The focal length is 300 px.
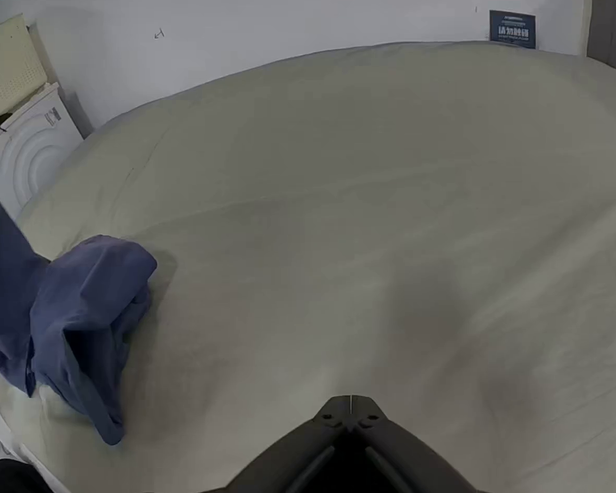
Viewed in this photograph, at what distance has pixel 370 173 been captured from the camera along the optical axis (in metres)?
0.290

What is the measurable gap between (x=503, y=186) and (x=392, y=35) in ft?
2.919

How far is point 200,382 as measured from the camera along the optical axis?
18.9 centimetres

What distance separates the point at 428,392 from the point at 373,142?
0.279 m

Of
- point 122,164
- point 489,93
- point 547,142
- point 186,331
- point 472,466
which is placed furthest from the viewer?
point 122,164

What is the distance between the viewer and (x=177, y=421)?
173 mm

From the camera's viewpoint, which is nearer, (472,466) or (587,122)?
(472,466)

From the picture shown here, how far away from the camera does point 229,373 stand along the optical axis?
0.188 metres

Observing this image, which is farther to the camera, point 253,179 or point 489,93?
point 489,93

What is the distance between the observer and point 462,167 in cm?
26.6

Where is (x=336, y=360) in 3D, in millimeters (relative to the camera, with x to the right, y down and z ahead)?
(17, 71, 175)

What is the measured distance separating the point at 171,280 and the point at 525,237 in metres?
0.314

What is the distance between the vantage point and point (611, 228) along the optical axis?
0.549ft

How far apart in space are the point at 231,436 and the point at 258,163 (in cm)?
29.9

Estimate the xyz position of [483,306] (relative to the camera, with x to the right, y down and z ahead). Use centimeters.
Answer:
(11.6, 3.9, 16.9)

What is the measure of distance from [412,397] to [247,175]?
0.968 feet

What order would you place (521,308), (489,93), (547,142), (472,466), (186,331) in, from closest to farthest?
(472,466), (521,308), (186,331), (547,142), (489,93)

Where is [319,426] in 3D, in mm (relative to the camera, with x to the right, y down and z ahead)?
(2, 55, 80)

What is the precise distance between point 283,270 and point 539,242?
0.208m

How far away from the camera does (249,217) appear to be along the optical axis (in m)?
0.292

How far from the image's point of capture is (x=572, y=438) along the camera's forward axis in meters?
0.095

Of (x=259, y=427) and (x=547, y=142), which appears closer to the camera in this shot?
(x=259, y=427)

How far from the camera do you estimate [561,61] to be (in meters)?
0.493
